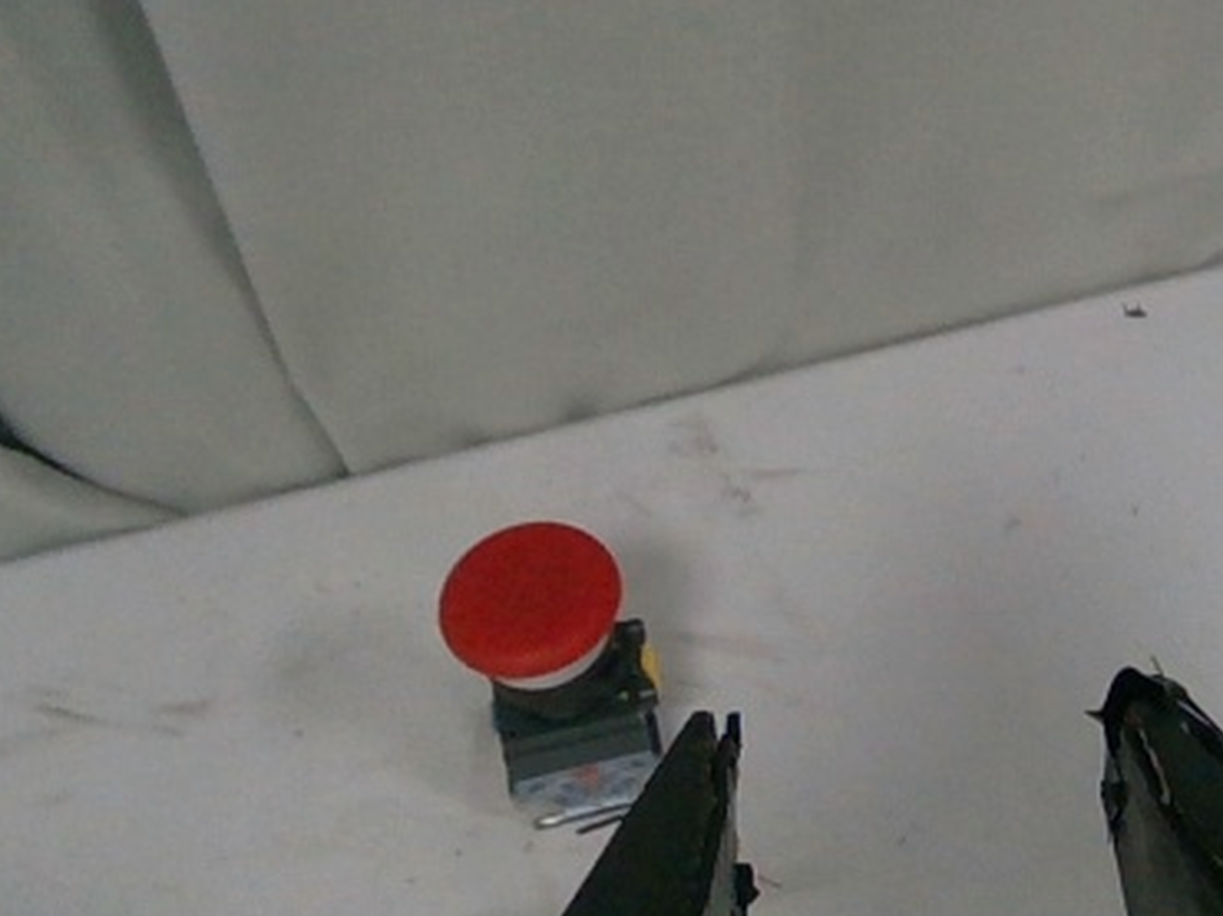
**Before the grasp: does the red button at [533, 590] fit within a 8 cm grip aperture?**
Yep

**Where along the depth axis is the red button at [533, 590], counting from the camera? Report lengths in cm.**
27 cm

